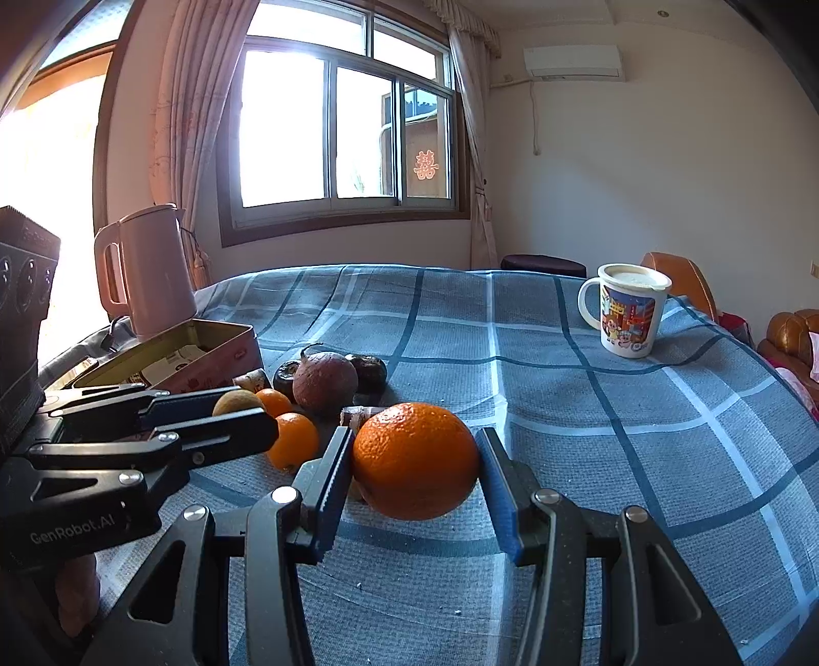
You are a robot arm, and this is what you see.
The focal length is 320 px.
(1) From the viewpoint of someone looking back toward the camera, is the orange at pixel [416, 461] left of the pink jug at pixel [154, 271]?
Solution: yes
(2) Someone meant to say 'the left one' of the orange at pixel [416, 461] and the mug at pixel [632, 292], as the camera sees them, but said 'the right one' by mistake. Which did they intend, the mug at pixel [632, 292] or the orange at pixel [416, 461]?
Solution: the orange
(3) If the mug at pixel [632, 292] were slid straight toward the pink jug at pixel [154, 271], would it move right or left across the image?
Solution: left
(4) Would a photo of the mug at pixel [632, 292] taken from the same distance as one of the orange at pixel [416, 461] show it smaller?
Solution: no
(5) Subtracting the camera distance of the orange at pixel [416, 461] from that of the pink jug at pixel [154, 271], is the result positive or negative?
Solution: positive
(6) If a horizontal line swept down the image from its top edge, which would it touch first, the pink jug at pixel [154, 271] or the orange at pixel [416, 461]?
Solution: the pink jug
